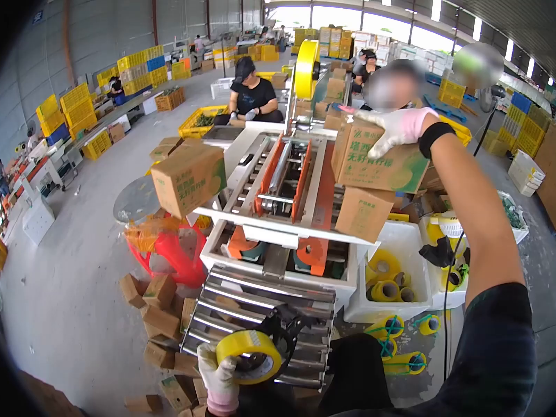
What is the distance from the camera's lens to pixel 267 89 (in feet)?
6.52

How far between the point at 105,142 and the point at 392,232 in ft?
14.55

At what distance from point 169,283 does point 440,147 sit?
4.081 feet

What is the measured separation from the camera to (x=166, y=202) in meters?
0.49

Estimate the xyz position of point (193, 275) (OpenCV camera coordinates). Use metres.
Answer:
(-0.473, 0.370, 1.078)

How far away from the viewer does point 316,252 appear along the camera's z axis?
0.61 m

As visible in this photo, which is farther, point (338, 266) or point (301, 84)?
point (338, 266)

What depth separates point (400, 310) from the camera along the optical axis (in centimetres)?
76.2

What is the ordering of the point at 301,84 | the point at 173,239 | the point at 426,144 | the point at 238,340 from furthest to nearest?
1. the point at 173,239
2. the point at 301,84
3. the point at 238,340
4. the point at 426,144

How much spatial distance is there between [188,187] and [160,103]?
173.67 inches

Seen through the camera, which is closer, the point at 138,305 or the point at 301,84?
the point at 301,84

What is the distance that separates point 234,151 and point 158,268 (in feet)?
3.25

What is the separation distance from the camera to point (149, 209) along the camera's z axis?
2.595ft

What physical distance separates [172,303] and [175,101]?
407.3 centimetres

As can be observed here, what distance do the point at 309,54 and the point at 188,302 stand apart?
113.9cm

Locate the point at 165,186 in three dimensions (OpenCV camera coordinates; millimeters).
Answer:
(-267, -51, 453)

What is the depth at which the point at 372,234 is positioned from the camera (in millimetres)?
426

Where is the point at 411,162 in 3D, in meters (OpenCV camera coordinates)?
(0.253, -0.087, 0.342)

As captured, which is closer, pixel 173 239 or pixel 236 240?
pixel 236 240

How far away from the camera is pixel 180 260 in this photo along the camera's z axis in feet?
3.27

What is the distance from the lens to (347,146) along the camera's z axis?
34.1 cm

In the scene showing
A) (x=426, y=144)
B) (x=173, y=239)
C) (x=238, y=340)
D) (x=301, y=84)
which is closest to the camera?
(x=426, y=144)

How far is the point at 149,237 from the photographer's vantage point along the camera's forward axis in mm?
871
